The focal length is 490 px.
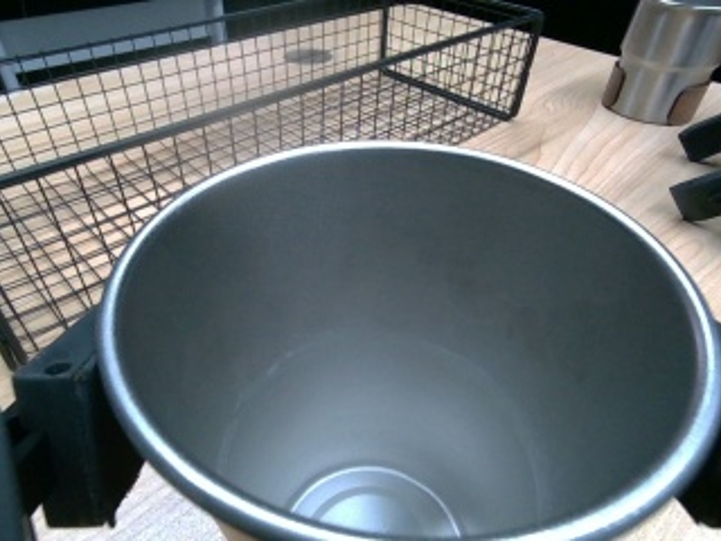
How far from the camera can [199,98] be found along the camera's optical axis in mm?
399

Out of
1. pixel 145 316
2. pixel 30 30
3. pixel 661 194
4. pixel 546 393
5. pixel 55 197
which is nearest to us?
pixel 145 316

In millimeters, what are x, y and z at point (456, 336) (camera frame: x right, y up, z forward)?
(21, -15, 110)

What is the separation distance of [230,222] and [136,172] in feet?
0.847

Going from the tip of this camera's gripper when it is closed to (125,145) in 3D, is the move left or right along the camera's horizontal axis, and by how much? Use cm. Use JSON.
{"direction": "left", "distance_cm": 9.1}

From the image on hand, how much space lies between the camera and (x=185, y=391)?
8.1 cm

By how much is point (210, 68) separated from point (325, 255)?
42.5 centimetres

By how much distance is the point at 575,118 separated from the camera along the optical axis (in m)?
0.399

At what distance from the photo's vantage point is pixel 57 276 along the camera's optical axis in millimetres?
233

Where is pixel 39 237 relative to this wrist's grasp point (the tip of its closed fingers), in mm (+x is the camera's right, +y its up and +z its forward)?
(-178, 24, 140)

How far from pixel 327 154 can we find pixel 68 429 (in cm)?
6.1

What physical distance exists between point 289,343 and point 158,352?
40 millimetres

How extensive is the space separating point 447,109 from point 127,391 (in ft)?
1.276

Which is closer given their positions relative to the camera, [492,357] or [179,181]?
[492,357]

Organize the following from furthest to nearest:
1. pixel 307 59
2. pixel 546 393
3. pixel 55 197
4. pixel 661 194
pixel 307 59, pixel 661 194, pixel 55 197, pixel 546 393

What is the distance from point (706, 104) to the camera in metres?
0.433

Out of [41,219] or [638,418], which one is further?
[41,219]

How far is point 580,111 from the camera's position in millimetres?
410

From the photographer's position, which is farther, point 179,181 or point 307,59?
point 307,59

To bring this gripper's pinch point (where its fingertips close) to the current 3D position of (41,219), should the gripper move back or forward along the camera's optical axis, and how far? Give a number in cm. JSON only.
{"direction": "forward", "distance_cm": 15.3}

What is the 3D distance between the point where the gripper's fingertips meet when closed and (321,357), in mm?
20

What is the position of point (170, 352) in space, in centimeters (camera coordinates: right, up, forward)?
(-3.1, -1.3, 7.7)

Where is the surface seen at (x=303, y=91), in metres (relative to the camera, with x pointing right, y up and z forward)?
(-0.027, 0.084, 0.227)

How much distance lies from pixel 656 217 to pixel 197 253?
0.298 m

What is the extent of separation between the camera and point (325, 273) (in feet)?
0.344

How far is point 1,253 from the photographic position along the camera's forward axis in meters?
0.241

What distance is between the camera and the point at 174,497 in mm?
160
